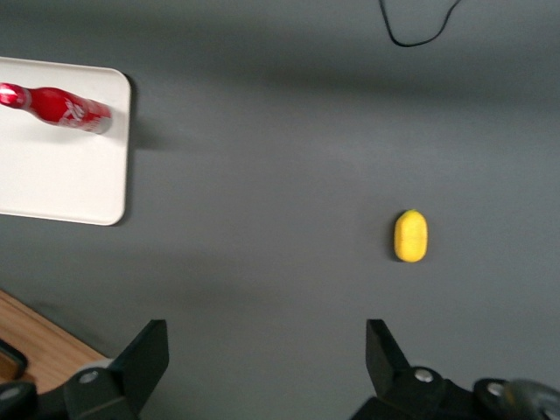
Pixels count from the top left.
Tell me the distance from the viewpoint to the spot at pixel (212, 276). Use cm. about 59.8 cm
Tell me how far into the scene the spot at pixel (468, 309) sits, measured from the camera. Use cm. about 59.3 cm
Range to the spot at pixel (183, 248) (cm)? about 59.4 cm
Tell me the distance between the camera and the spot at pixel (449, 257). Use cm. about 58.4 cm
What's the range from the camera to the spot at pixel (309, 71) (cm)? about 55.7 cm
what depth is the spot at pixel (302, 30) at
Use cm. about 55.0 cm
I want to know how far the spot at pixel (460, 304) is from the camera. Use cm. about 59.3 cm
